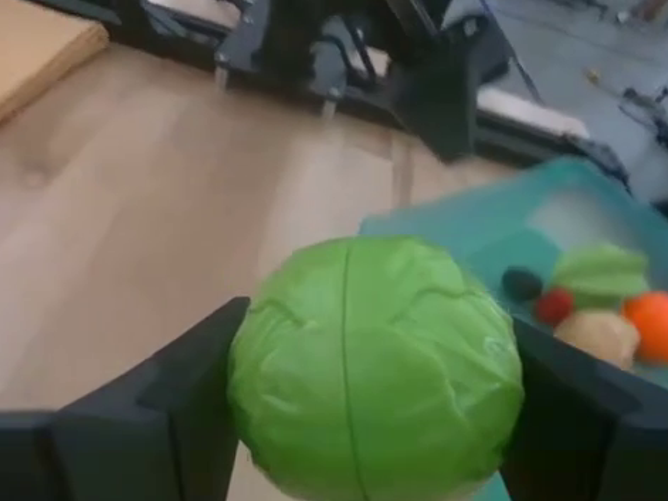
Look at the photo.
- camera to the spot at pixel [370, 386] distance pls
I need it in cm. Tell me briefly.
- The spot at pixel [370, 386] sits 6.6 centimetres from the camera.
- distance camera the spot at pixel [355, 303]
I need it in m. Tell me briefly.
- Along the camera's viewing axis, the spot at pixel [355, 303] is 0.072 metres out.
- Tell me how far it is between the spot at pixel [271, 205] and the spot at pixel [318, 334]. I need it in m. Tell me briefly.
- Between the spot at pixel [271, 205] and the spot at pixel [318, 334], the distance is 0.275 metres.
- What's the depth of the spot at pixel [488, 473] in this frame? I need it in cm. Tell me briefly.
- The spot at pixel [488, 473] sits 7.6 centimetres from the camera.
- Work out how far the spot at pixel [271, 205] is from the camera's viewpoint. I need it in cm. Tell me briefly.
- The spot at pixel [271, 205] is at a depth of 33.8 centimetres.
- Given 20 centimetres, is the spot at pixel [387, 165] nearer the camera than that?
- no
